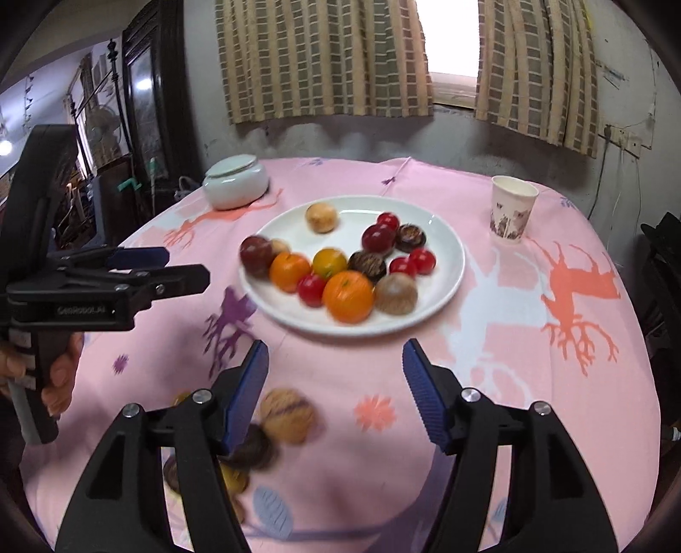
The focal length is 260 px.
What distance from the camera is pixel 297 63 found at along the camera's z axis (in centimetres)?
79.9

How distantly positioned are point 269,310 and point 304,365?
57 mm

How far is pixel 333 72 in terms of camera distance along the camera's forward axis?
0.73 m

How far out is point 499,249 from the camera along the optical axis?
0.30m

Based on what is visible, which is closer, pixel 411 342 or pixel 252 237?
pixel 411 342

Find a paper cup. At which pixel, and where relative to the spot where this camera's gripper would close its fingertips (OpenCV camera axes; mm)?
(513, 208), offset (229, -127, 148)

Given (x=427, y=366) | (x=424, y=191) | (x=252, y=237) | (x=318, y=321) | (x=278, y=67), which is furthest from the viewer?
(x=278, y=67)

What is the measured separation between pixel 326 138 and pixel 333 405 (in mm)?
1075

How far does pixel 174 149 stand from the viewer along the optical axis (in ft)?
3.67

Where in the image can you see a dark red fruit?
(256, 255)

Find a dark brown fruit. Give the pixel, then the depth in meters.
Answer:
(366, 265), 0.269 meters

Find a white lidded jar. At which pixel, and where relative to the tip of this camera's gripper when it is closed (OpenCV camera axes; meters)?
(236, 181), offset (-0.189, -0.218, 0.313)

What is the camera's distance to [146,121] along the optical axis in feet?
3.43

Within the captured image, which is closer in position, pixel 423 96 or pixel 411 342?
pixel 411 342

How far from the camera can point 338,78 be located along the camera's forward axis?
749 millimetres

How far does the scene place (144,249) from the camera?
0.591 feet

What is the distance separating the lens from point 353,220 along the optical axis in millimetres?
374

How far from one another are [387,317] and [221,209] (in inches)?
15.89

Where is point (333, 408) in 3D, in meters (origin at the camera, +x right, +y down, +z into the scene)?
(-0.002, 0.101, 0.185)

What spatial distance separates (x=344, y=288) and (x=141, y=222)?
1.97 metres

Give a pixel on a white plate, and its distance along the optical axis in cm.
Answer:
(450, 272), 26.0 cm

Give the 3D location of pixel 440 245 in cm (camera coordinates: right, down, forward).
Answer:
(12.6, -4.0, 30.1)
